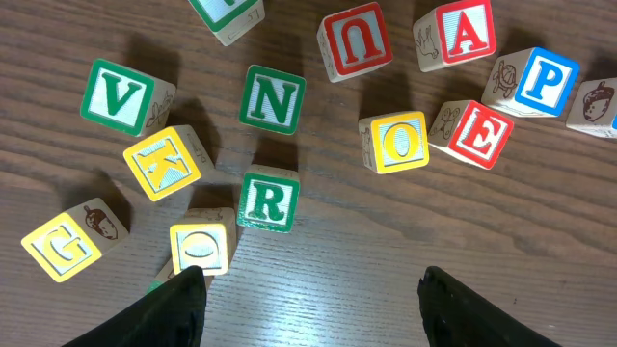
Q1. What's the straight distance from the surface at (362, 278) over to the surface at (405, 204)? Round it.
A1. about 6 cm

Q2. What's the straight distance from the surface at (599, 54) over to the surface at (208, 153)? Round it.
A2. about 25 cm

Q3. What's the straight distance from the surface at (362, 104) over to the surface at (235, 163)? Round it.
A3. about 9 cm

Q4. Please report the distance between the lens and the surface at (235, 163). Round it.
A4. about 19 cm

